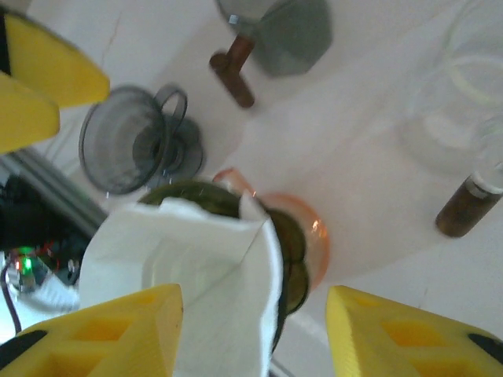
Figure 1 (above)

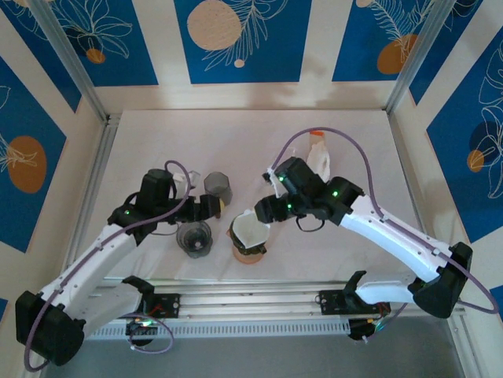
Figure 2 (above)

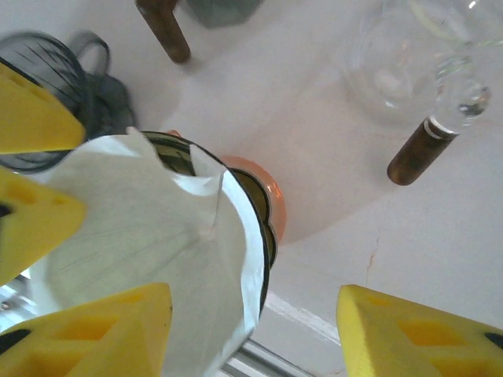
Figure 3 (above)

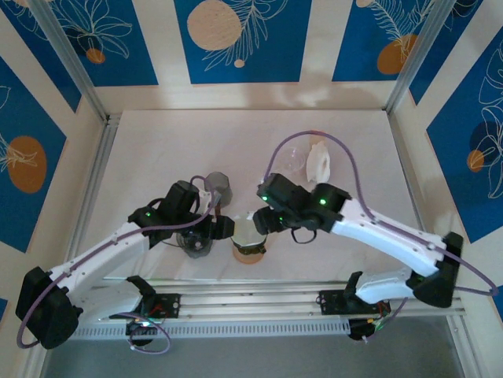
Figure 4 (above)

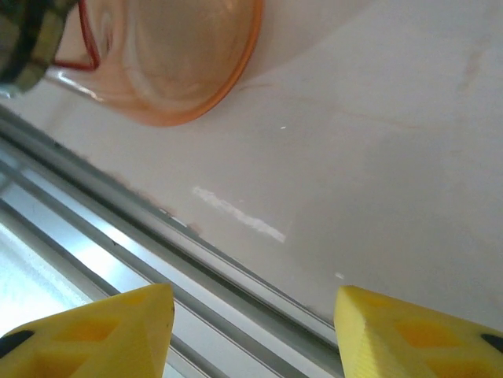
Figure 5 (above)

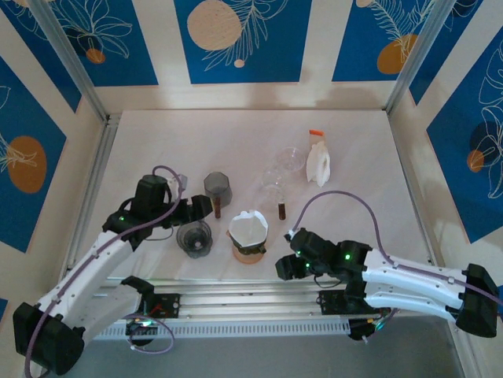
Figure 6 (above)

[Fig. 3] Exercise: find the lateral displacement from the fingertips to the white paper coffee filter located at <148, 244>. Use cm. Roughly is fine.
left 6

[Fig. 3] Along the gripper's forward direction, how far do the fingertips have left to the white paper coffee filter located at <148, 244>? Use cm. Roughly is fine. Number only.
6

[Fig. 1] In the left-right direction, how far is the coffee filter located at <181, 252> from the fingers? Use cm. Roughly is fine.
left 4

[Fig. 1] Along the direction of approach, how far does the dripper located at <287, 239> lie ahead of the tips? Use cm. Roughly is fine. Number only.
10

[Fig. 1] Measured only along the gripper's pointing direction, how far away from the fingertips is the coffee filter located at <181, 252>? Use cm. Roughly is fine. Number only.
7

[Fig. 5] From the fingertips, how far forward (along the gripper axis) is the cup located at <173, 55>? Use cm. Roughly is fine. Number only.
11

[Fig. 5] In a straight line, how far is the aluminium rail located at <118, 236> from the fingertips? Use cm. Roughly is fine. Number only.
13

